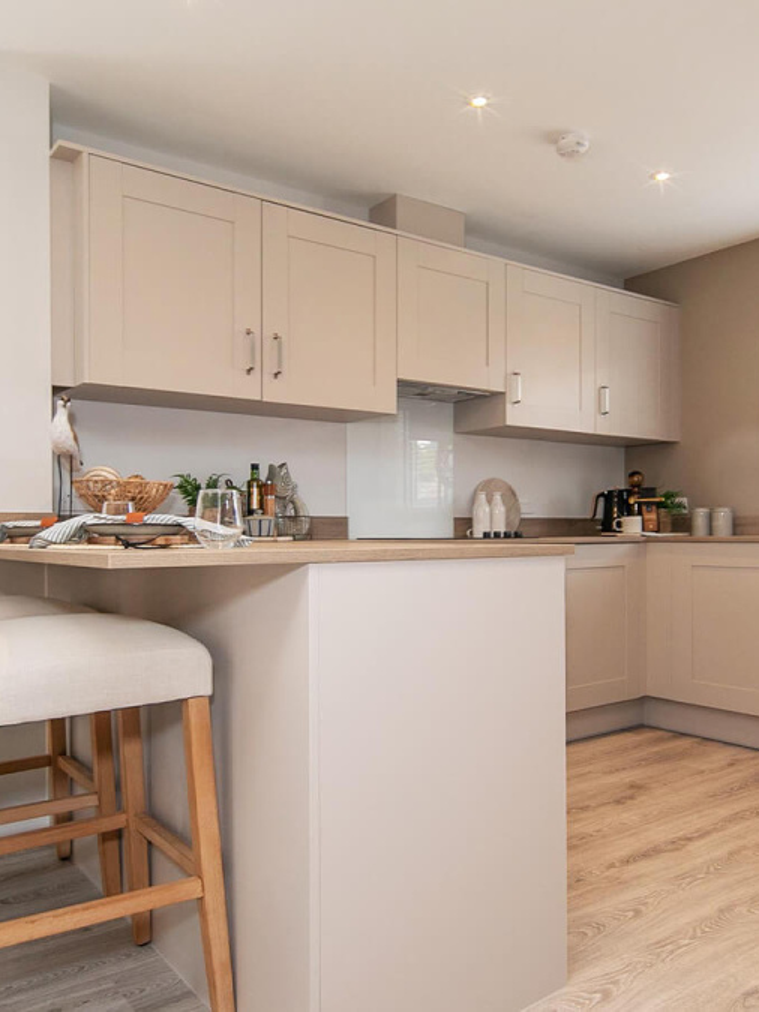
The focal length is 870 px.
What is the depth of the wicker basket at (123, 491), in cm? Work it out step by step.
Endpoints: (73, 487), (174, 488)
True span ≈ 22.4 cm
Span in pixels = √((174 - 73)² + (488 - 487)²) = 101 px
Depth = focal length × true span / span in pixels = 870 × 22.4 / 101 = 193.0 cm
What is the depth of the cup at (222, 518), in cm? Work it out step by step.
Endpoints: (220, 488), (220, 548)
True span ≈ 13.8 cm
Span in pixels = 548 - 488 = 60 px
Depth = focal length × true span / span in pixels = 870 × 13.8 / 60 = 200.1 cm
